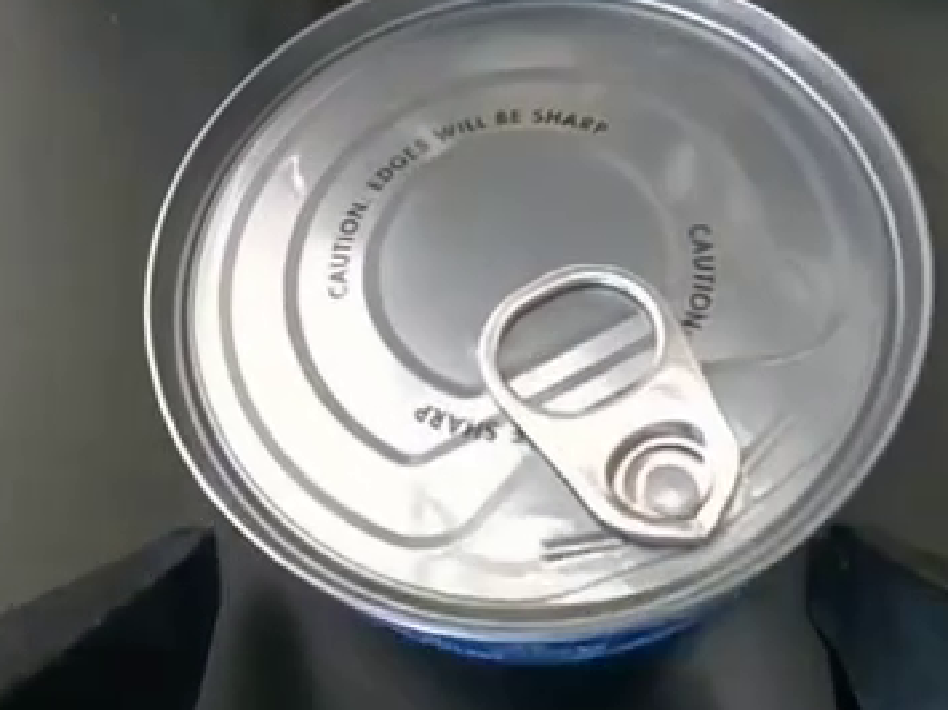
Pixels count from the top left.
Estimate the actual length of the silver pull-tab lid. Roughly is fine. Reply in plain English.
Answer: End to end, the silver pull-tab lid spans about 3 cm.
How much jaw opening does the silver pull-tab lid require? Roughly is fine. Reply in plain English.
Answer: The breadth of the silver pull-tab lid is about 2 cm.
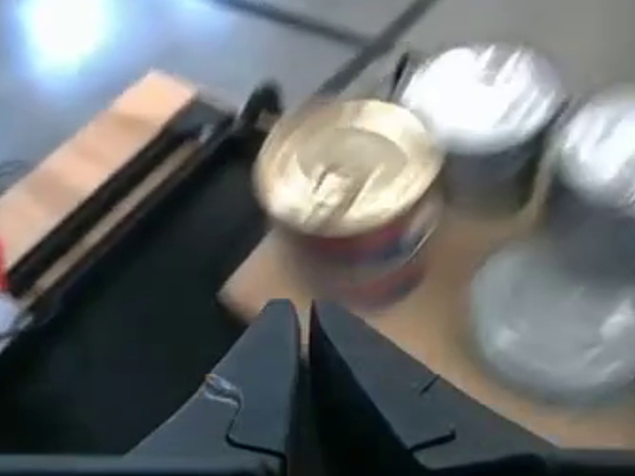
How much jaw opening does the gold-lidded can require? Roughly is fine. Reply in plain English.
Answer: The breadth of the gold-lidded can is about 9 cm.
